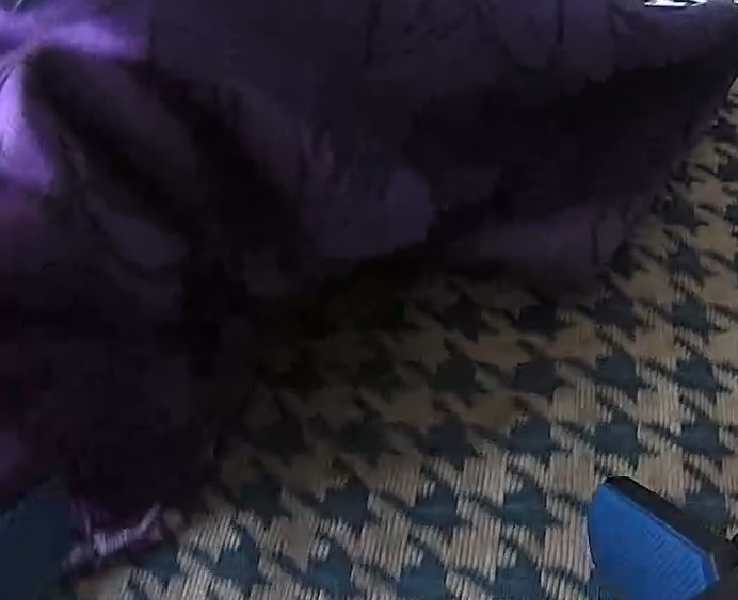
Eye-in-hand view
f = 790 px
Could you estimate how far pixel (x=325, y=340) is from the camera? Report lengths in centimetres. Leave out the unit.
24.9
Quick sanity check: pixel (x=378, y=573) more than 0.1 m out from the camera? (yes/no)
yes
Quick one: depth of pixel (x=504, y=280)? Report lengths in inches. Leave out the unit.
10.0
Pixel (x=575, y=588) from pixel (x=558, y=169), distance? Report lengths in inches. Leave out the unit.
5.0
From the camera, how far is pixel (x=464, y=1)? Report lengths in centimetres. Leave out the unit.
21.1
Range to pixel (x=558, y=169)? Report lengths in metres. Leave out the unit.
0.244
